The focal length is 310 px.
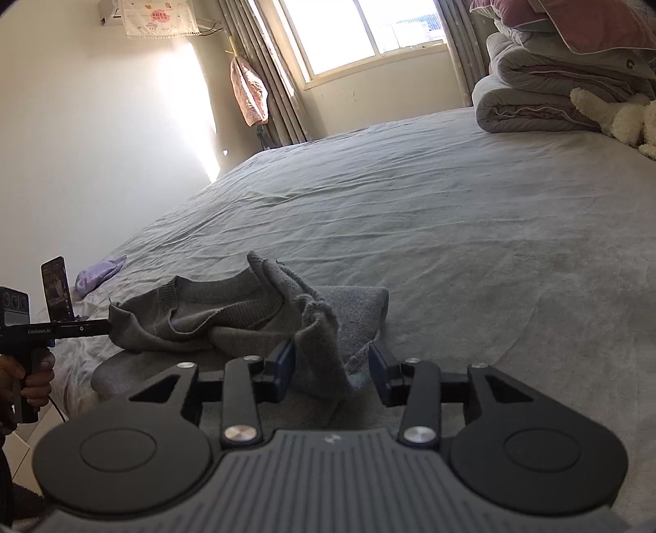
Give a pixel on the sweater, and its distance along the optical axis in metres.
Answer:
(230, 316), 0.208 metres

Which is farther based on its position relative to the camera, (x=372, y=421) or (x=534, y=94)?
(x=534, y=94)

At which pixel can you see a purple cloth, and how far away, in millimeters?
(99, 275), 701 millimeters

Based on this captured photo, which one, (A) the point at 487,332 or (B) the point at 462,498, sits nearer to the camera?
(B) the point at 462,498

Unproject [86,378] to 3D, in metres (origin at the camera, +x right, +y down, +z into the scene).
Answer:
(-0.334, 0.145, 0.297)

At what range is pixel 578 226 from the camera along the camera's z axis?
0.235 meters

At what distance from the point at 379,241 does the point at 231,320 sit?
0.682 feet

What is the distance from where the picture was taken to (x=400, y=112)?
2.246m

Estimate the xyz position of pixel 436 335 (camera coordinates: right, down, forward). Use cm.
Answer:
(7.5, 4.4, 20.3)

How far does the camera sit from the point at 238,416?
63 mm

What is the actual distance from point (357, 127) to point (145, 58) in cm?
188.6

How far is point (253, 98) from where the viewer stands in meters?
2.247

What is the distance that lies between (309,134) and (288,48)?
894 mm

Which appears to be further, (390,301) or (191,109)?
(191,109)

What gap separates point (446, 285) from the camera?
24.3 centimetres

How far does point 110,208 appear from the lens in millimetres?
1485

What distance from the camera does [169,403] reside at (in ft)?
0.207

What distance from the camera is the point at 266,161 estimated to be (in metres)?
1.515

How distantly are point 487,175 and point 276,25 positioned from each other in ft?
9.148
